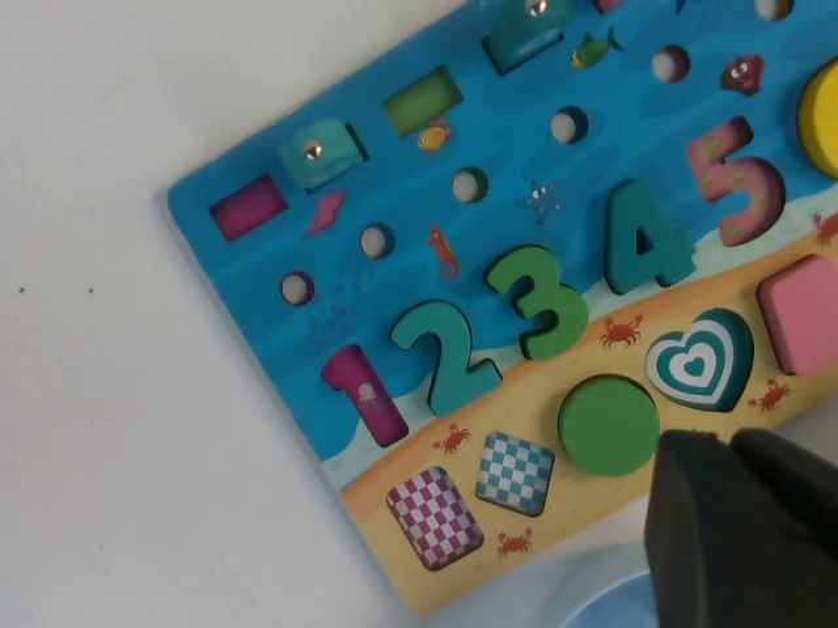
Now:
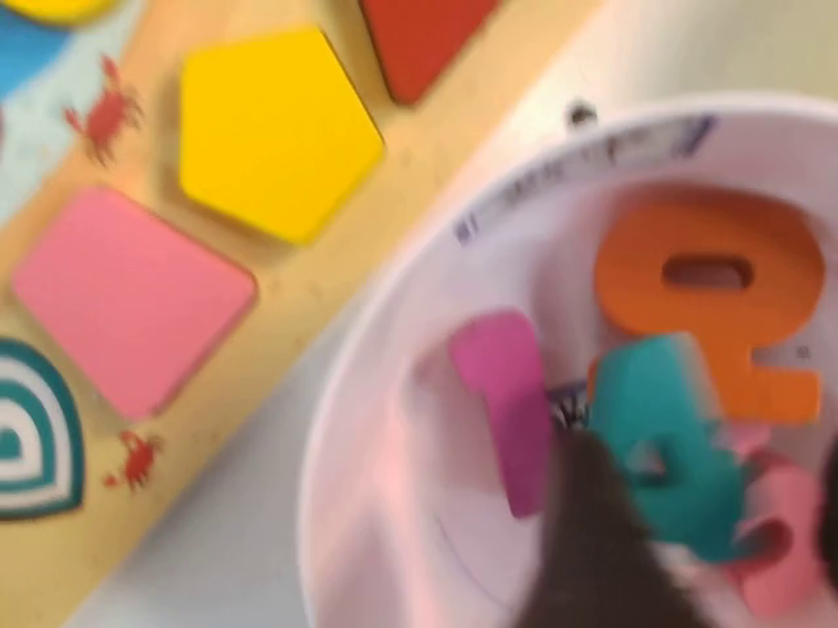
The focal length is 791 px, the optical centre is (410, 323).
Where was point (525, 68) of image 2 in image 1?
out of view
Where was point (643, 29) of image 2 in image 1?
out of view
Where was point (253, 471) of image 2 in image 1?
[828, 421]
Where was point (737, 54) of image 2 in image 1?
out of view
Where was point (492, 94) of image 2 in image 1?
out of view
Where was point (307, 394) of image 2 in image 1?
out of view
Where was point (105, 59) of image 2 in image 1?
out of view
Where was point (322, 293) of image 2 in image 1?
out of view
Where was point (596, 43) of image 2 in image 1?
out of view
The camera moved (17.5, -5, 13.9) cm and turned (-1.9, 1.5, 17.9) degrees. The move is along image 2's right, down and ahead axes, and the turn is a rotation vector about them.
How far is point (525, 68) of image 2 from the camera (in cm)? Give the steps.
In image 1: out of view, so can't triangulate
Estimated depth ≈ 14.2 cm
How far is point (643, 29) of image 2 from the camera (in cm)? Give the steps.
In image 1: out of view, so can't triangulate
Estimated depth ≈ 14.2 cm
